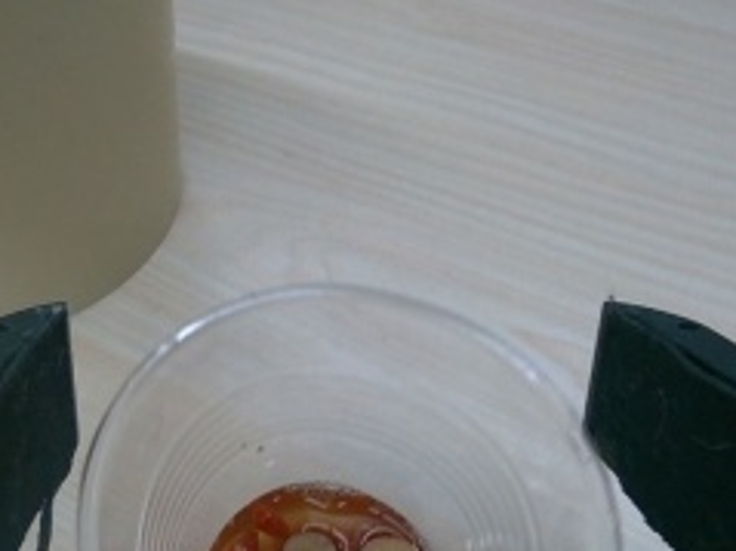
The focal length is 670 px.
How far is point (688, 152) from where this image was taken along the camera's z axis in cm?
29.3

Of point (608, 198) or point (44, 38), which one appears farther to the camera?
point (608, 198)

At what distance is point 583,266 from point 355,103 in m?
0.12

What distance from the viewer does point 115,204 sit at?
200 millimetres

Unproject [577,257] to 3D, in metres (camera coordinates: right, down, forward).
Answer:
(0.073, -0.006, 0.250)

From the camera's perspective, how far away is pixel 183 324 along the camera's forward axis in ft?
0.70

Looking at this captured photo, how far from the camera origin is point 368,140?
282 mm

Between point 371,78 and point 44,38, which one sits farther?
point 371,78

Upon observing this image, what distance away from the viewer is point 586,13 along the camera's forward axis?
35.8 cm

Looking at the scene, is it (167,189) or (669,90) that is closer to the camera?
(167,189)

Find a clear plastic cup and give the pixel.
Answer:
(352,478)

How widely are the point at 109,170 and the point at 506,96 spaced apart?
0.19 meters

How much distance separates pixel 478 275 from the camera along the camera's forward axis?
240 mm

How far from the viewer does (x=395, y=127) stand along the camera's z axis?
0.29m

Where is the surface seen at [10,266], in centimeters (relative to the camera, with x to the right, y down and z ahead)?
(-10.5, -0.3, 18.4)

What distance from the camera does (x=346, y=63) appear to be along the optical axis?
12.42 inches

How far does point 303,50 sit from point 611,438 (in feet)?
0.87

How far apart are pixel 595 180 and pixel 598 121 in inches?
1.49
